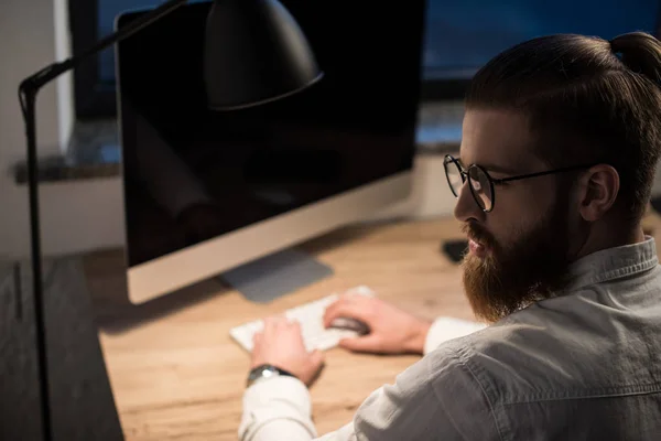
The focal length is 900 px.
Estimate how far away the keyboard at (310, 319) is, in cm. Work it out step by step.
Edge pixels: (232, 338), (373, 292)
True size ≈ 24.7 cm
Size in the image = √((373 − 232)² + (338 − 292)²) = 148 px
Distance from the camera = focal length × true size / size in the image = 900 × 24.7 / 148 = 150.2 cm
